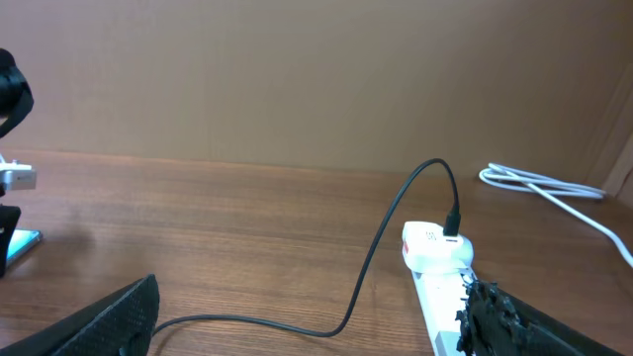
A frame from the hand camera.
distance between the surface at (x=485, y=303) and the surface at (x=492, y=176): 58.9 cm
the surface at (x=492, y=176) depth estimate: 59.8 cm
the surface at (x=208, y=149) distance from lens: 63.2 cm
